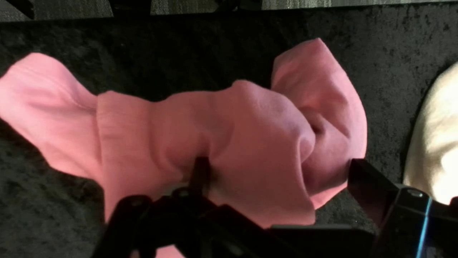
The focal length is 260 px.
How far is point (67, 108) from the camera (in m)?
0.147
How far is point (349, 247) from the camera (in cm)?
8.6
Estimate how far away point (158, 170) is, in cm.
14.5
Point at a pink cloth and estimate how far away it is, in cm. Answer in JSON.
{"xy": [279, 137], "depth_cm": 12.9}
